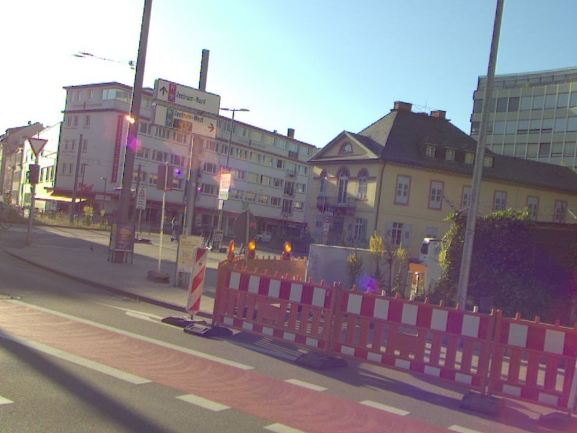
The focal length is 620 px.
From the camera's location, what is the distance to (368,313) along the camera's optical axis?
8417 millimetres

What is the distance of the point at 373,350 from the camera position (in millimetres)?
9956

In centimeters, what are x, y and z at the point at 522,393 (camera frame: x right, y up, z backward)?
(273, -199, -728)

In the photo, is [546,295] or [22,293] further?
[546,295]

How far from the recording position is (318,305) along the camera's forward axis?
883 centimetres

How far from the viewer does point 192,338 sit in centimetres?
926

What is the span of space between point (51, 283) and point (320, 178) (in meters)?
49.8

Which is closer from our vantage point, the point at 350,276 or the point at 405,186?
the point at 350,276

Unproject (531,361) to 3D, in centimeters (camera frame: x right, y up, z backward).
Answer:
(409, -235, -1050)

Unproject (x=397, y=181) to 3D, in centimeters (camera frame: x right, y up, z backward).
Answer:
(989, 298, -5670)

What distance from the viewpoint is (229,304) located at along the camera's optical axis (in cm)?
1124

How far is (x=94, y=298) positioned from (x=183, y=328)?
3.32 m

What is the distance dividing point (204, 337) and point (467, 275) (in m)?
4.80

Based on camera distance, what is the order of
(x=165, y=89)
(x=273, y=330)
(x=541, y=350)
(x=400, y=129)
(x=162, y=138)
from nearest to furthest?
(x=541, y=350), (x=273, y=330), (x=165, y=89), (x=400, y=129), (x=162, y=138)

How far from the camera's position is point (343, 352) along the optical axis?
8.51m

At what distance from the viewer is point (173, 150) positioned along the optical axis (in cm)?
7873

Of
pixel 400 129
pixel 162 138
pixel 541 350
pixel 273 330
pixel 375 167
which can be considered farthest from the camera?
pixel 162 138

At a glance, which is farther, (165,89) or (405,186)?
(405,186)

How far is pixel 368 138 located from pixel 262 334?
52967mm

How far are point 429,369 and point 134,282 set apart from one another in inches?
370

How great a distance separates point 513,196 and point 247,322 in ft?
178

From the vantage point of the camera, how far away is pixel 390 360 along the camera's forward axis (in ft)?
26.8

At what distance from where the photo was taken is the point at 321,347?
8.72 meters
